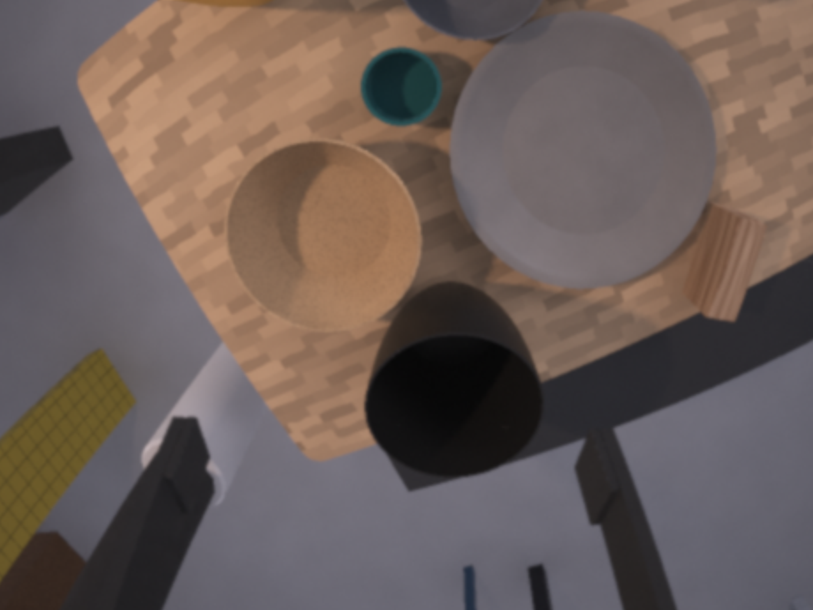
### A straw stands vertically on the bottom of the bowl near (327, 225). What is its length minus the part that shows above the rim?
Roughly 0.043 m

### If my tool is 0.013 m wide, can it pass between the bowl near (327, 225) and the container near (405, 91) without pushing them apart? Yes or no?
Yes

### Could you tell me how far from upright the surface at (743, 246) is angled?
Roughly 89°

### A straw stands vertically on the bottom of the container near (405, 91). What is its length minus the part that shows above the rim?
Roughly 0.023 m

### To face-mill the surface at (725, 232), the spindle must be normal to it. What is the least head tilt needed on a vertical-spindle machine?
Roughly 89°

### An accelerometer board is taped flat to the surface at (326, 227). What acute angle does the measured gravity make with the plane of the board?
Roughly 90°

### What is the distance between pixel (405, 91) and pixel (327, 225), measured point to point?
Roughly 0.103 m

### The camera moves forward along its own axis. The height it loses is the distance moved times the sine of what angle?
Roughly 66°

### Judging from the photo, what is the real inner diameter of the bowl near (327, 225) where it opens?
Roughly 0.119 m

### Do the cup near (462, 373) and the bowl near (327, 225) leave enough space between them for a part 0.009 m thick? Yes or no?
No

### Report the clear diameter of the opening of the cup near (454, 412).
Roughly 0.097 m

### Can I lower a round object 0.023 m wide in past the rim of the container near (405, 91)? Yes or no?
Yes

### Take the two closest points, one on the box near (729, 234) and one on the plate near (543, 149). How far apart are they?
Roughly 0.012 m

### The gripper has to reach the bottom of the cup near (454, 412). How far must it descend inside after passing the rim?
Roughly 0.107 m

